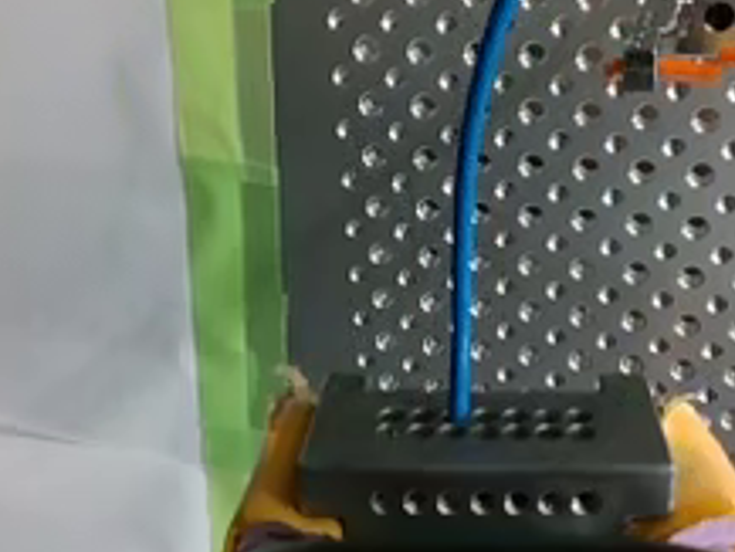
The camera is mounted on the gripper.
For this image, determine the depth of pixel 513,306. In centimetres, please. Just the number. 39
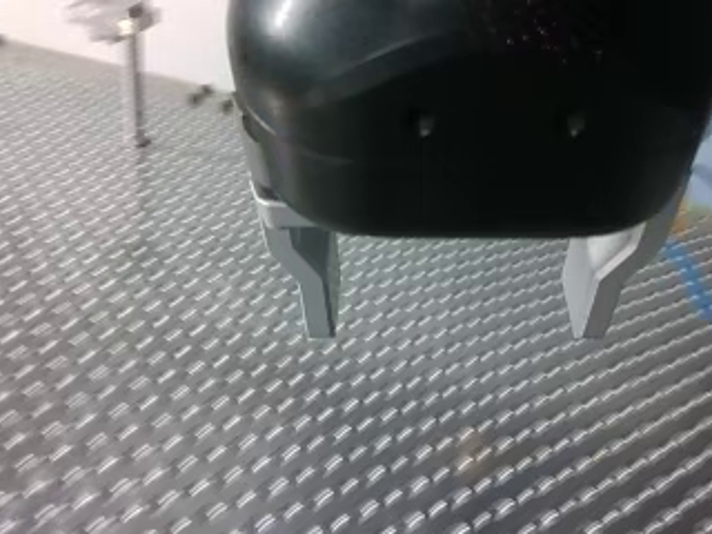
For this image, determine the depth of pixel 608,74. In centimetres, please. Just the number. 7
